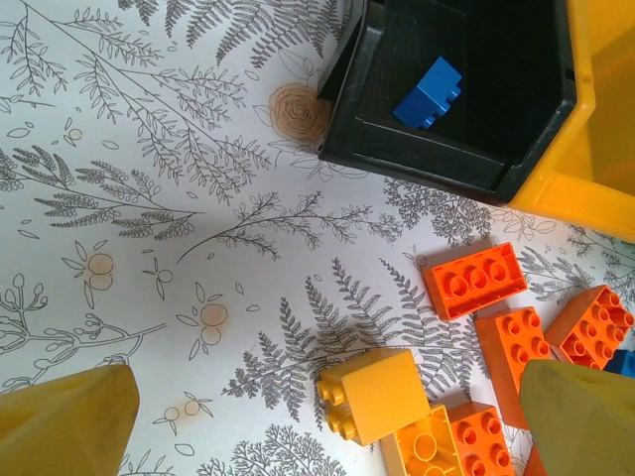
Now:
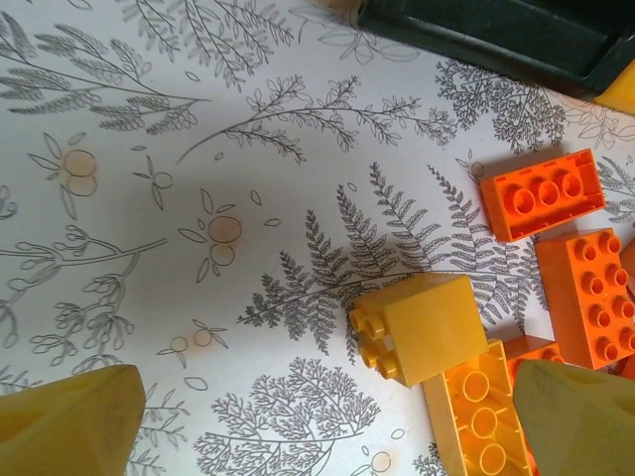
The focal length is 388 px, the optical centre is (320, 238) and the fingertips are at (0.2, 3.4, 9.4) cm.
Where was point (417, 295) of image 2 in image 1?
[369, 366]
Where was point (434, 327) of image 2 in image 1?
[383, 393]
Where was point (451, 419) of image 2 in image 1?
out of view
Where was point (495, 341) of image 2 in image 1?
[439, 406]
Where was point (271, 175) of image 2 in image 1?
[252, 269]
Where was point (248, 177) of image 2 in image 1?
[233, 271]
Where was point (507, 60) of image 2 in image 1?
[434, 180]
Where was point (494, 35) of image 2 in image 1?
[421, 164]
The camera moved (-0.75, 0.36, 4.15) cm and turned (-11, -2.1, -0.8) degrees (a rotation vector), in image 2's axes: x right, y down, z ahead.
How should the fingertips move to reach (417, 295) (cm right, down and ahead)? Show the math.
In image 1: (369, 366)
Lens distortion: small
With the camera's turn undone = (369, 366) rotated by (11, 2.1, 0.8) degrees = (380, 289)
Shift in x = 380 - 417 = -37 px
Pixels from centre = 380 - 320 = 60 px
Depth = (focal length * move right - pixels from centre * move ahead) / shift = (388 * (-0.75) - 60 * 4.15) / (-37) = (-291 - 249) / (-37) = -540 / (-37) = 14.6 cm
Right of the camera = (x - centre x) * depth / focal length = (417 - 320) * 14.6 / 388 = 3.6 cm
Down from the camera = (y - centre y) * depth / focal length = (295 - 238) * 14.6 / 388 = 2.1 cm
From the fingertips = (right, down, depth) - fingertips = (3.6, 2.1, 14.6) - (0.2, 3.4, 9.4) = (3.4, -1.3, 5.2) cm
Between the fingers? no
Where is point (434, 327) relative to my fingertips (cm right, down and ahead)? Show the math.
In image 1: (383, 393)
Lens distortion: small
With the camera's turn undone = (383, 393) rotated by (11, 2.1, 0.8) degrees = (392, 313)
Shift in x = 392 - 434 = -42 px
Pixels from centre = 392 - 320 = 72 px
Depth = (focal length * move right - pixels from centre * move ahead) / shift = (388 * (-0.75) - 72 * 4.15) / (-42) = (-291 - 298.8) / (-42) = -589.8 / (-42) = 14.0 cm
Right of the camera = (x - centre x) * depth / focal length = (434 - 320) * 14.0 / 388 = 4.1 cm
Down from the camera = (y - centre y) * depth / focal length = (327 - 238) * 14.0 / 388 = 3.2 cm
From the fingertips = (right, down, depth) - fingertips = (4.1, 3.2, 14.0) - (0.2, 3.4, 9.4) = (3.9, -0.2, 4.6) cm
Between the fingers? no
